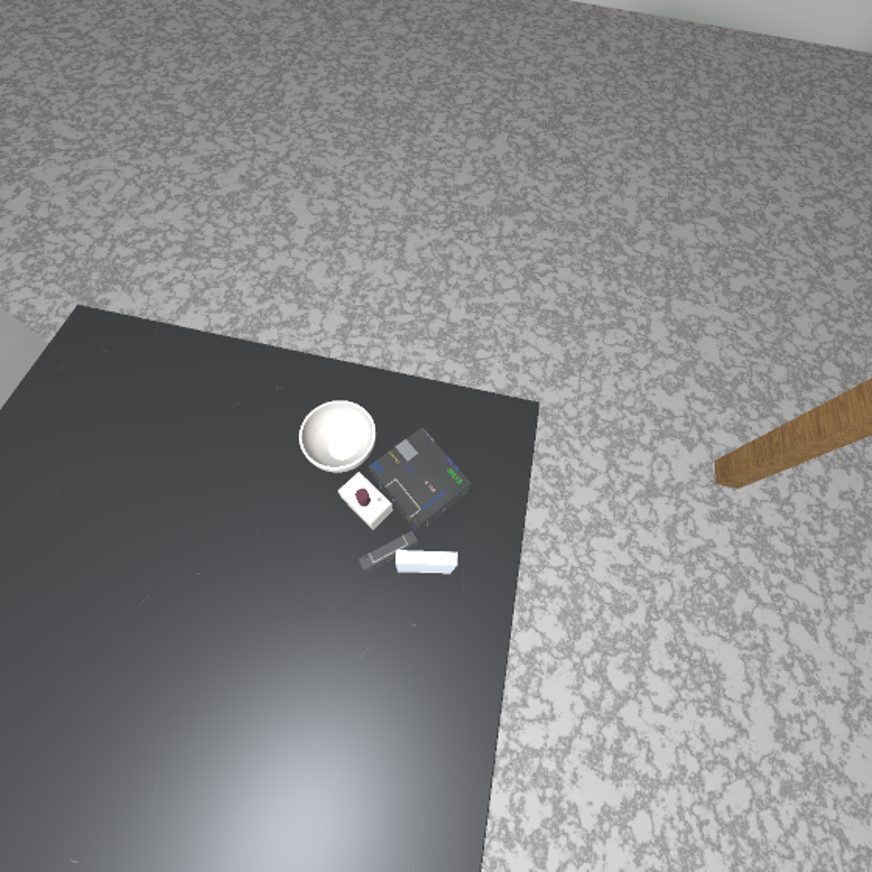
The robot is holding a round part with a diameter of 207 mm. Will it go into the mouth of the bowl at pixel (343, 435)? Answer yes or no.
No

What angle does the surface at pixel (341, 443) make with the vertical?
Around 89°

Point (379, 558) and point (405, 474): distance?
Around 121 mm

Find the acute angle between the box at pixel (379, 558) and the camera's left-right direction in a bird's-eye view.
Around 28°

